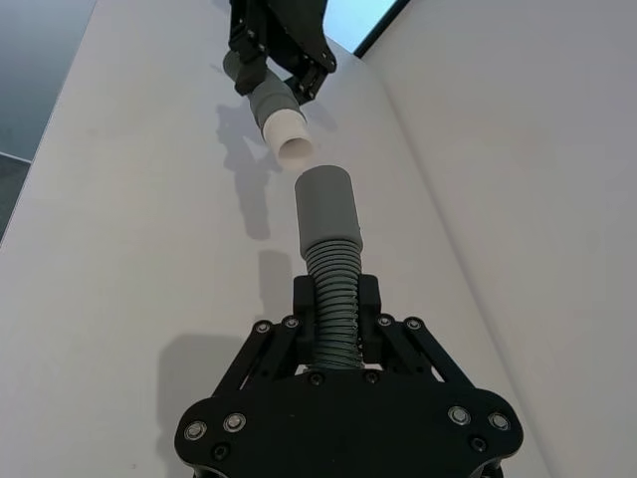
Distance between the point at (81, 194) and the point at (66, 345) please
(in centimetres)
11.3 centimetres
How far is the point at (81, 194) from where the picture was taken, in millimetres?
280 millimetres
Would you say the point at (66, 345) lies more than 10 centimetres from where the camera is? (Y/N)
Y
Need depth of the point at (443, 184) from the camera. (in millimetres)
688 millimetres
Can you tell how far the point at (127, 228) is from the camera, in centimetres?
28.4 centimetres
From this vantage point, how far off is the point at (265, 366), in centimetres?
13.4 centimetres
